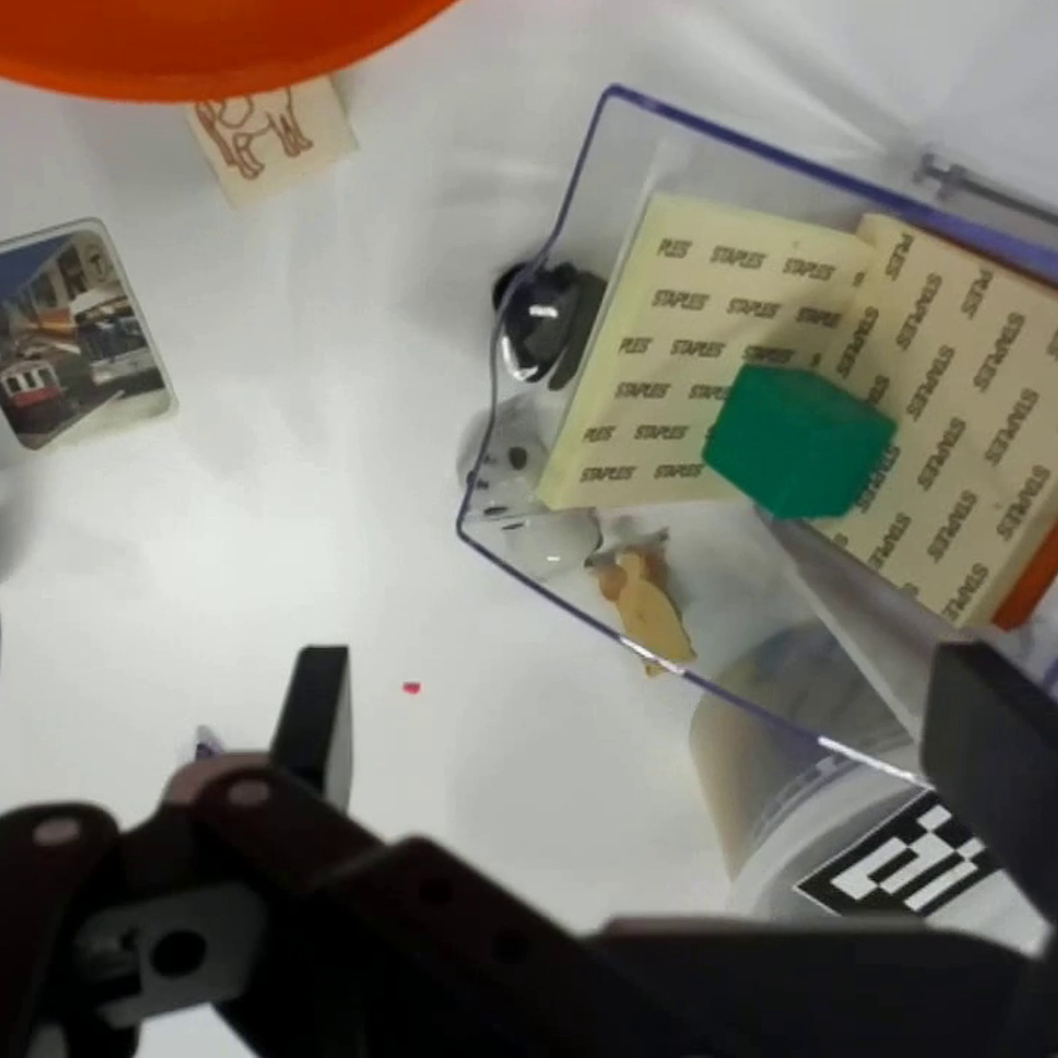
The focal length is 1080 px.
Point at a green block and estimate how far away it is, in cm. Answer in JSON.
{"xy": [798, 444], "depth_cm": 27.0}
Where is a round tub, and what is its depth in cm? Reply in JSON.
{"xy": [895, 869], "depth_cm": 32.5}
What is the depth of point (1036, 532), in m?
0.234
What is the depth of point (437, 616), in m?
0.344
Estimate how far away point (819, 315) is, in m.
0.284
